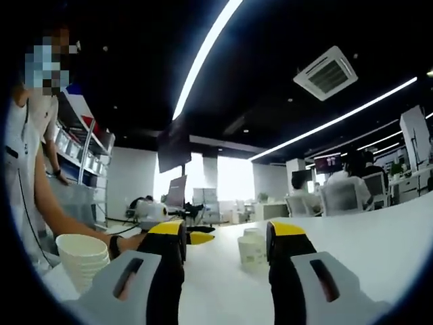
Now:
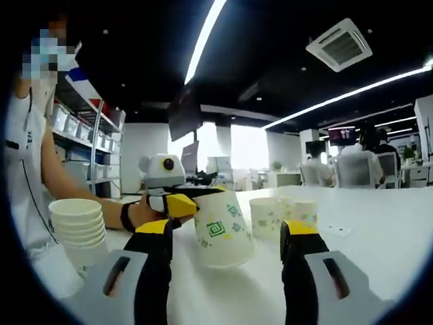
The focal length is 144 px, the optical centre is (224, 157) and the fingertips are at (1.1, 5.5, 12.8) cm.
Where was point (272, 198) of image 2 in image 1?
[260, 236]
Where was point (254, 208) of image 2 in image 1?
[242, 246]
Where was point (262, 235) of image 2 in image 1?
[250, 269]
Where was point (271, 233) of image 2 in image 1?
[258, 267]
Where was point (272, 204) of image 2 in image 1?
[260, 242]
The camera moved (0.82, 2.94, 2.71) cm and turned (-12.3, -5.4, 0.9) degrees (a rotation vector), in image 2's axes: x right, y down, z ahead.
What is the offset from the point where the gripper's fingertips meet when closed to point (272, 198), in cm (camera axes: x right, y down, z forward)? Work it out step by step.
Same point in image 1: (260, 236)
Lens distortion: too large to triangulate
Estimated depth: about 31.6 cm
Right of the camera: about 11.5 cm
Down from the camera: about 9.8 cm
Offset = (right, down, depth) - fingertips = (11.5, 9.8, 31.6) - (1.1, 5.5, 12.8) = (10.4, 4.3, 18.8) cm
Between the fingers? no
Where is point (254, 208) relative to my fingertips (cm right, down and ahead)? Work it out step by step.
Same point in image 1: (242, 246)
Lens distortion: too large to triangulate
Estimated depth: about 28.0 cm
Right of the camera: about 6.3 cm
Down from the camera: about 10.7 cm
Offset = (right, down, depth) - fingertips = (6.3, 10.7, 28.0) - (1.1, 5.5, 12.8) = (5.2, 5.2, 15.2) cm
Between the fingers? no
